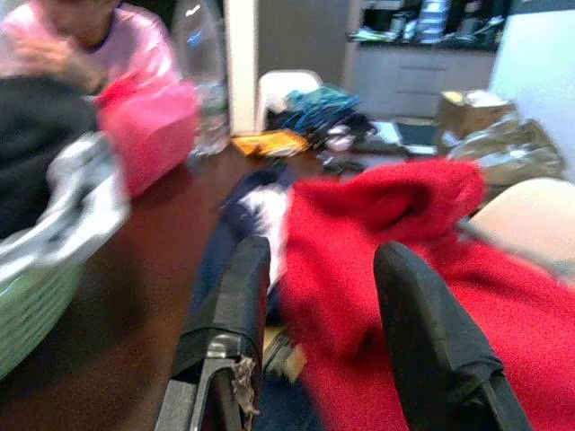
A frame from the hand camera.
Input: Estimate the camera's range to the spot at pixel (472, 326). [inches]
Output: 3
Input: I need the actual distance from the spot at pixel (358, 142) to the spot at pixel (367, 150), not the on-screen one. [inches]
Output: 1
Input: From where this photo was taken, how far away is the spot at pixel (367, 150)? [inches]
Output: 27
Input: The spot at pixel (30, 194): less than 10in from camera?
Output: yes
